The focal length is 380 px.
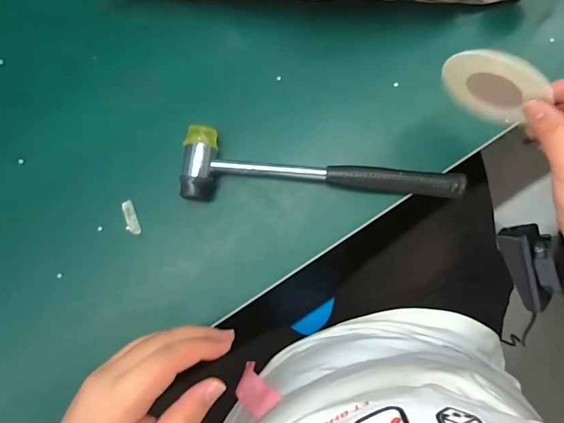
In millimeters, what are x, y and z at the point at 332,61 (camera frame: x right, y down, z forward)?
(57, -169, 430)

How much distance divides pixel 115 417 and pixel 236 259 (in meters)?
0.173

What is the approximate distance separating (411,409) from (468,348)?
215mm

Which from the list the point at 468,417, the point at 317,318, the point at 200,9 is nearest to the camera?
the point at 468,417

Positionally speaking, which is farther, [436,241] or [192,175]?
[436,241]

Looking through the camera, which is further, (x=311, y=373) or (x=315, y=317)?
(x=315, y=317)

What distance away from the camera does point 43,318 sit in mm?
643

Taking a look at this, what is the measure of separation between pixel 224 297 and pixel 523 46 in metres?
0.395

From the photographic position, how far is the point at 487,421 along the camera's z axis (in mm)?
248

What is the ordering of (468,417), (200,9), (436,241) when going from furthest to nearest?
(436,241) > (200,9) > (468,417)

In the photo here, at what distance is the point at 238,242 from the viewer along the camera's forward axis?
0.388 metres

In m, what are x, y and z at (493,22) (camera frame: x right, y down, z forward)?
(0.220, -0.196, 0.382)

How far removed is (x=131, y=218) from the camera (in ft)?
1.294

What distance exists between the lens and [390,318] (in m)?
0.458

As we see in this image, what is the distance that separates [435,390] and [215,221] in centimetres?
24.8

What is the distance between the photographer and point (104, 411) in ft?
0.799

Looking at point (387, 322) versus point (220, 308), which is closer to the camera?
point (220, 308)

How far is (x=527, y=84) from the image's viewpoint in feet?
0.876

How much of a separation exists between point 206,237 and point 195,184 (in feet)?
0.190

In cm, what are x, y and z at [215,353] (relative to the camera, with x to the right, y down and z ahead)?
(-4.5, 9.9, 27.4)

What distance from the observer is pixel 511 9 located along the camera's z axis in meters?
0.379

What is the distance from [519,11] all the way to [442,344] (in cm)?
37.1

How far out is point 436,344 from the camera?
43.2cm
